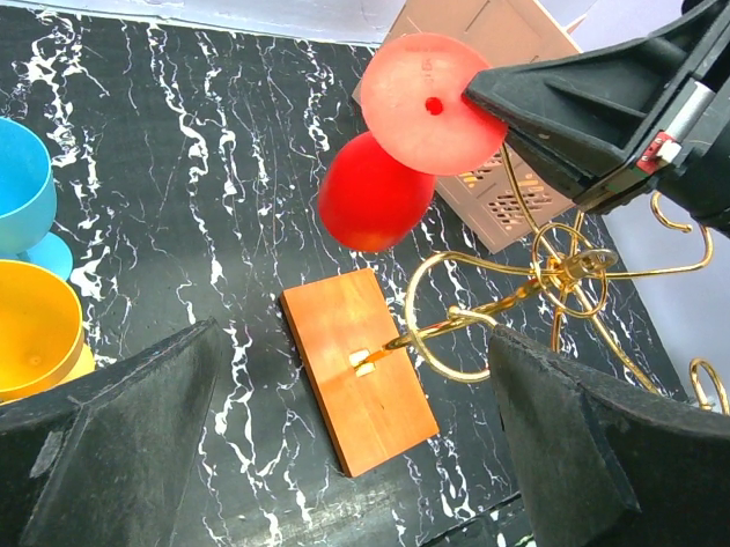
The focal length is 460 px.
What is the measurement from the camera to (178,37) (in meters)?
0.59

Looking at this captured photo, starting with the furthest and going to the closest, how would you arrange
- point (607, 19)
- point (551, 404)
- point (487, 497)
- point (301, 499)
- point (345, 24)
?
1. point (607, 19)
2. point (345, 24)
3. point (487, 497)
4. point (301, 499)
5. point (551, 404)

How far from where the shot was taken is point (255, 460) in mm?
443

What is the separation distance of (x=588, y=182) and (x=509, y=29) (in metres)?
0.34

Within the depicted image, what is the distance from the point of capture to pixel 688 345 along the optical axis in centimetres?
78.8

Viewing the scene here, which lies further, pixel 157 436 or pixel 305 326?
pixel 305 326

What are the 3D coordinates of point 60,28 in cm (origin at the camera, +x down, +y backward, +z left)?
(-28.9, -52.3, 35.8)

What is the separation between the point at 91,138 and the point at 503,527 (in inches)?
25.59

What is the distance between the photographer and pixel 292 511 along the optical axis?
440 mm

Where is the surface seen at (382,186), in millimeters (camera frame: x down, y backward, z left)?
(-53, -278, -10)

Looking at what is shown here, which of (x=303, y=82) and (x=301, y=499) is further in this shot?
(x=303, y=82)

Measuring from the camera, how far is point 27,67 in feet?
1.60

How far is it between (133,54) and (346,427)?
0.51 m

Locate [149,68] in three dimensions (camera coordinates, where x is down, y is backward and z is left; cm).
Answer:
(-25.4, -55.4, 26.7)

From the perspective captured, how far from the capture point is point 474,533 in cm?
51.4

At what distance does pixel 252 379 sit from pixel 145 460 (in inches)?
15.24

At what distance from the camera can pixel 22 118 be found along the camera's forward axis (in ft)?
1.53

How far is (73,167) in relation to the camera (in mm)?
470

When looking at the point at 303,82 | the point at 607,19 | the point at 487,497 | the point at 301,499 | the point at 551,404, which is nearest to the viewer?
the point at 551,404

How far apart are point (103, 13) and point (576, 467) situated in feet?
2.29

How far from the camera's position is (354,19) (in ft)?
2.34

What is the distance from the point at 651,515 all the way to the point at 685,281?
2.887 ft

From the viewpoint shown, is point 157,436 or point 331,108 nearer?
point 157,436
